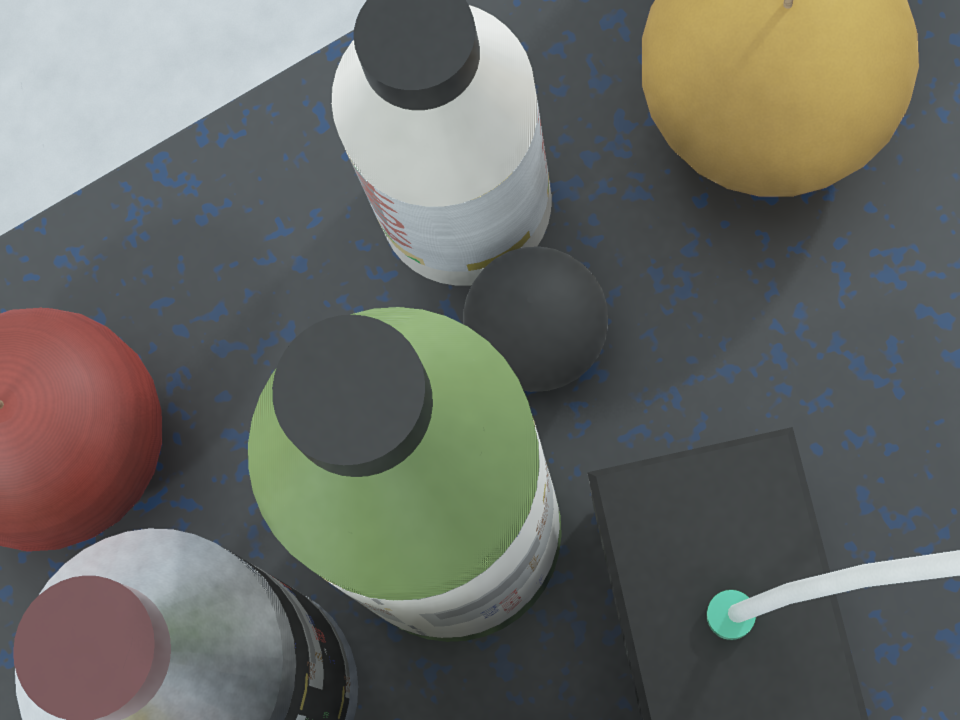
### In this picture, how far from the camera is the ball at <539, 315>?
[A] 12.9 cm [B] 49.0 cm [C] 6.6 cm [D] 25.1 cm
B

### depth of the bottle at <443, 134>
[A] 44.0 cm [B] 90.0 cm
A

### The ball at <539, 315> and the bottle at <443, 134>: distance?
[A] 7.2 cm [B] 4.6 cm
A

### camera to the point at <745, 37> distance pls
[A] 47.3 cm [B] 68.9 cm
A

